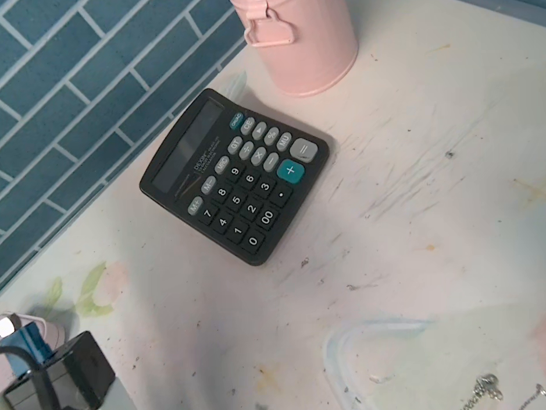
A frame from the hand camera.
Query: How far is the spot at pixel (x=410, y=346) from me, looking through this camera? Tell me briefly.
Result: Estimated at 0.262 m.
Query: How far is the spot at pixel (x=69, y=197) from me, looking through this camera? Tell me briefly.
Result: Estimated at 0.500 m.
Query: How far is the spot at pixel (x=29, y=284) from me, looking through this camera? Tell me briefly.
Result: Estimated at 0.423 m.
